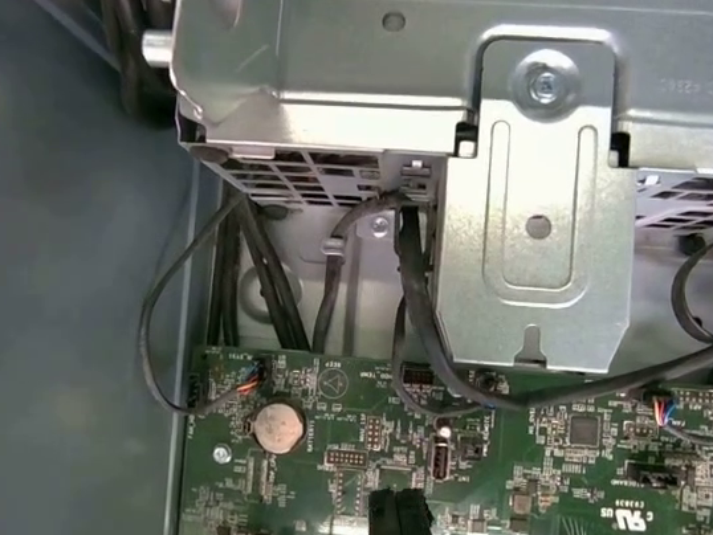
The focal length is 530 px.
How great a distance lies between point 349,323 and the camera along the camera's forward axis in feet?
0.76

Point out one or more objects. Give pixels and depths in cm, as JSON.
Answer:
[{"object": "metal drive cage", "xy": [526, 233], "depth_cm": 13.3}]

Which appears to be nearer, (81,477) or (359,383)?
(81,477)

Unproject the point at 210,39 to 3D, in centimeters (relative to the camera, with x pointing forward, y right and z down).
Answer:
(9.7, -2.6, -4.1)

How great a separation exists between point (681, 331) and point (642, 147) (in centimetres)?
12.1

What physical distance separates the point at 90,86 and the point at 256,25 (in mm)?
52

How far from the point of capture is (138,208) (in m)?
0.17

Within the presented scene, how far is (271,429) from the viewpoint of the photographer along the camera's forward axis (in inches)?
8.23

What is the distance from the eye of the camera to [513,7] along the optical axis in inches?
5.36

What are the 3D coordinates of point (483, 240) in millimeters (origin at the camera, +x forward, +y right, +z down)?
(134, 32, -7)

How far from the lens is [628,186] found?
0.433 ft

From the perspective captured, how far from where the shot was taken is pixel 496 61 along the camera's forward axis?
13.6cm

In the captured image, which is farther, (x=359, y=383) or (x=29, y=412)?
(x=359, y=383)

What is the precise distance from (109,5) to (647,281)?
21.7cm

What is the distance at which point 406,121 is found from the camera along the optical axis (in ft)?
0.46

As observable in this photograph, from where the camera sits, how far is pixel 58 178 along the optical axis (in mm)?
134

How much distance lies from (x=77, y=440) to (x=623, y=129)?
17.0 cm
